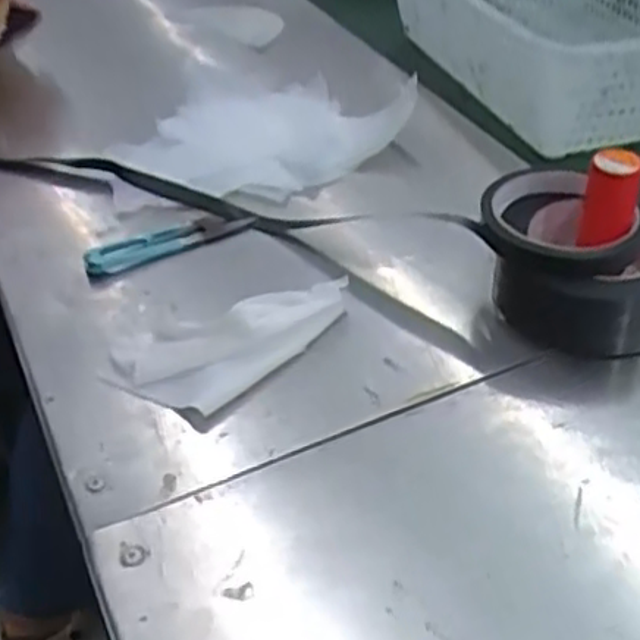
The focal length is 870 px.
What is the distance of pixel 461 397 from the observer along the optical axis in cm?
48.8

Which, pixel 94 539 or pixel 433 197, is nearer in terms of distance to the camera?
pixel 94 539

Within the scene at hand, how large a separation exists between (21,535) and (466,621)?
1.200 m

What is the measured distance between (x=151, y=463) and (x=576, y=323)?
10.02 inches

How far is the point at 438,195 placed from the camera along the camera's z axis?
0.731 meters

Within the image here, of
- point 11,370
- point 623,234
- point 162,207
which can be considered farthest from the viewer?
point 11,370

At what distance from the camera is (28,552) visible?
143.6 centimetres

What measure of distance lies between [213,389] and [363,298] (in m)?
0.124

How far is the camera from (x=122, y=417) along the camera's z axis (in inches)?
19.26

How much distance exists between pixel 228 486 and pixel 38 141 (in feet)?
1.808

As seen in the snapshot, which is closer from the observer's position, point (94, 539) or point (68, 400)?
point (94, 539)

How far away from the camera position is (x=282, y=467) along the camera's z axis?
45.5cm

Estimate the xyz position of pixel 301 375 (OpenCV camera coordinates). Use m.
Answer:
(-0.010, 0.032, 0.504)

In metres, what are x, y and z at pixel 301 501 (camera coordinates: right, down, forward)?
(-0.009, 0.090, 0.434)

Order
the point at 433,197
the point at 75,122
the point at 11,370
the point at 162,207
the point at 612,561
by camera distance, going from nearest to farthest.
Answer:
1. the point at 612,561
2. the point at 162,207
3. the point at 433,197
4. the point at 75,122
5. the point at 11,370

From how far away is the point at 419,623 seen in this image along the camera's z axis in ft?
1.251

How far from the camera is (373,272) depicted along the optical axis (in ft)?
1.897

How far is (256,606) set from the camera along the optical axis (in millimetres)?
393

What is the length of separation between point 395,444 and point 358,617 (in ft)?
0.346

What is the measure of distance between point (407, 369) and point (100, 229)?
0.883 feet

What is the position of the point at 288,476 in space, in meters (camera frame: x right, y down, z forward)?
(-0.016, 0.081, 0.450)

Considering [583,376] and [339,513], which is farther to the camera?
[583,376]

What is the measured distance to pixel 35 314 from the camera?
563mm
